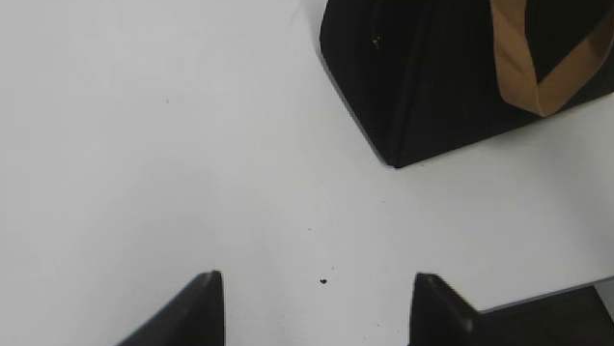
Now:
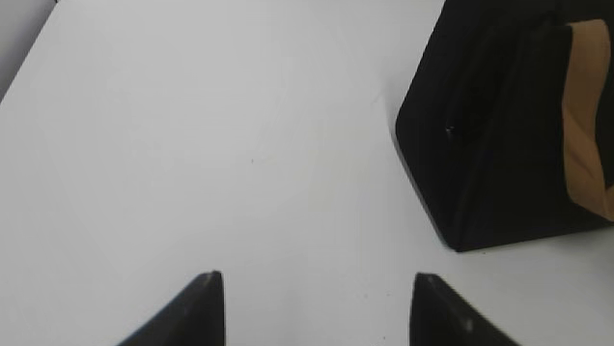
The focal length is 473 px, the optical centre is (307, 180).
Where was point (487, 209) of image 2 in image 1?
[421, 122]
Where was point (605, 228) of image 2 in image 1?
[539, 121]
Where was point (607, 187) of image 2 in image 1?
[539, 83]
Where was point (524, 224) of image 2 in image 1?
[460, 131]
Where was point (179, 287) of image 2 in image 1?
[108, 253]
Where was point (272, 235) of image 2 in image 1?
[203, 180]
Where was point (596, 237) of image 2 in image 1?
[529, 132]
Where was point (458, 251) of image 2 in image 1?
[396, 168]
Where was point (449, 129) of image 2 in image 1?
[375, 41]
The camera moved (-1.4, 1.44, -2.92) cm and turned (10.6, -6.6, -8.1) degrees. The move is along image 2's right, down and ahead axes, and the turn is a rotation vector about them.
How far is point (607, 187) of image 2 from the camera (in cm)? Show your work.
Same point in image 1: (539, 83)
Lens distortion: small
Without the rotation = (539, 83) rotated by (-10.6, 6.6, 8.1) degrees = (613, 207)
Parallax in y = 207 − 187 = 20 px
Pixels from centre = 207 − 180 = 27 px
Depth = (focal length × move down − pixels from centre × move ahead) ÷ parallax = (473 × 1.44 − 27 × (-2.92)) ÷ 20 = (681.12 − (-78.84)) ÷ 20 = 759.96 ÷ 20 = 38.0 cm
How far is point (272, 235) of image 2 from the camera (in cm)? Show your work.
Same point in image 1: (203, 180)
Lens distortion: small
Without the rotation = (203, 180) rotated by (-10.6, 6.6, 8.1) degrees = (253, 257)
Parallax in y = 257 − 235 = 22 px
Pixels from centre = 257 − 180 = 77 px
Depth = (focal length × move down − pixels from centre × move ahead) ÷ parallax = (473 × 1.44 − 77 × (-2.92)) ÷ 22 = (681.12 − (-224.84)) ÷ 22 = 905.96 ÷ 22 = 41.2 cm
